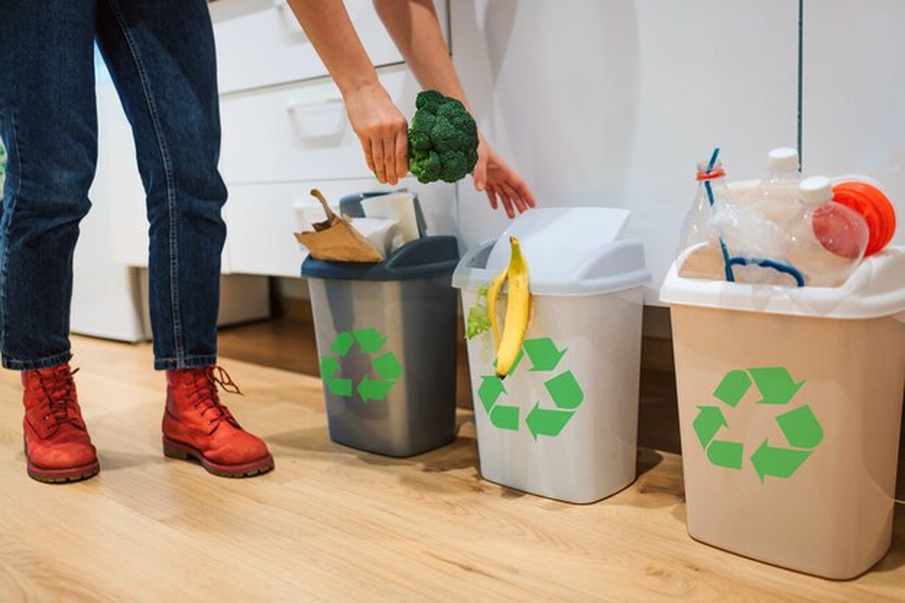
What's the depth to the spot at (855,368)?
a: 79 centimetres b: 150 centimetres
b

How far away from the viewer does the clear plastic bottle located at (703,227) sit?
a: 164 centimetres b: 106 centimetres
a

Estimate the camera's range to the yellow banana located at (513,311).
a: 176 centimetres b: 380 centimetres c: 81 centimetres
a

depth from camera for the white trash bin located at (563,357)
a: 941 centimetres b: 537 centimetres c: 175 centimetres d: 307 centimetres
c

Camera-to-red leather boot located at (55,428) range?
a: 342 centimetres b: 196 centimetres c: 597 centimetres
b

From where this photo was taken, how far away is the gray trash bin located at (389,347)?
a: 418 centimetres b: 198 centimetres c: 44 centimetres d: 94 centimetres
b

